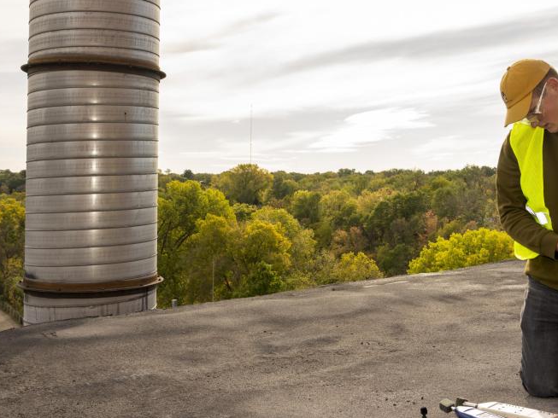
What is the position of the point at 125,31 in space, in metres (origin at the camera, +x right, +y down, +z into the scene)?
(-3.33, -3.86, 13.17)

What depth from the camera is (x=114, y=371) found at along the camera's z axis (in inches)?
213

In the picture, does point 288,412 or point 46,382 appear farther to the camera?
point 46,382

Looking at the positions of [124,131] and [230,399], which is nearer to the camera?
[230,399]

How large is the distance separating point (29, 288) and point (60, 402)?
33.1ft

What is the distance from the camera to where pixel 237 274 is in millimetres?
43203

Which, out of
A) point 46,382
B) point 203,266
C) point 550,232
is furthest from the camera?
point 203,266

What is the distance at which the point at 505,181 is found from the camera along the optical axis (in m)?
4.62

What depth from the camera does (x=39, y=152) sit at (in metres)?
13.5

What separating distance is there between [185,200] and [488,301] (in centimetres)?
3979

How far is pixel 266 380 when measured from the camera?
5051mm

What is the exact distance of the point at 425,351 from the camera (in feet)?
19.0

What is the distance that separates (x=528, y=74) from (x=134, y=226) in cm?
1100

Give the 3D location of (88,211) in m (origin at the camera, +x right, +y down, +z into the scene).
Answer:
(-4.05, 0.03, 13.22)

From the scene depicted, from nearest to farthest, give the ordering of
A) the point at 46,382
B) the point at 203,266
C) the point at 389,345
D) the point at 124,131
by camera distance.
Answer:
the point at 46,382 → the point at 389,345 → the point at 124,131 → the point at 203,266

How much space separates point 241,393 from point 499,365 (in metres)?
2.24

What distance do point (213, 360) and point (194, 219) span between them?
135ft

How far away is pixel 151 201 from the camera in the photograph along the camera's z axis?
14.2 metres

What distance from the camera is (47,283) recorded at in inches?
537

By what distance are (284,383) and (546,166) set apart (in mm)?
2627

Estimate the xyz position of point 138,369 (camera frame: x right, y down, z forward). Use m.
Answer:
(-1.21, 1.39, 5.44)

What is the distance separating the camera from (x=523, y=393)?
14.9ft

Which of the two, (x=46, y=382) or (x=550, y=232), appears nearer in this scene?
(x=550, y=232)
